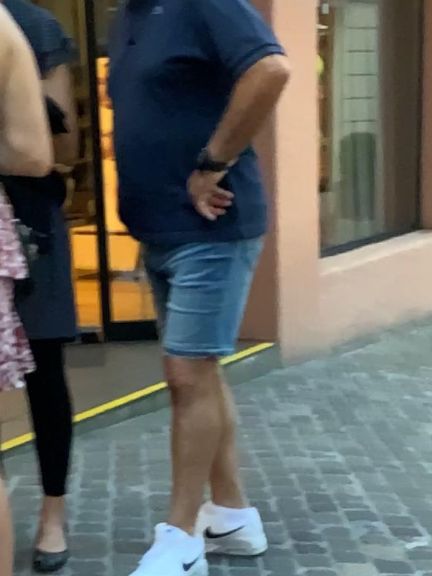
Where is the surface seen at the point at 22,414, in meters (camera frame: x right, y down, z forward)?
(-0.50, 0.32, 3.04)

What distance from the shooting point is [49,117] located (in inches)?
117

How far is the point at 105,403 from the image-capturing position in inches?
189

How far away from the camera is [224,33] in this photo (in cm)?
281

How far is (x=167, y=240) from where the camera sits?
2.88 metres

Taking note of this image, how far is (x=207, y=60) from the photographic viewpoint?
9.34 feet

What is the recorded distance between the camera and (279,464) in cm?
408

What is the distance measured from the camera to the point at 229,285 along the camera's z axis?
2.93 meters

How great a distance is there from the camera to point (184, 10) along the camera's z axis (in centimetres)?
284

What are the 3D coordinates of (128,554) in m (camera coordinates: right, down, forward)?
(-0.23, 0.71, 3.16)

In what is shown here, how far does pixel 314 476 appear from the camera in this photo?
13.0 ft
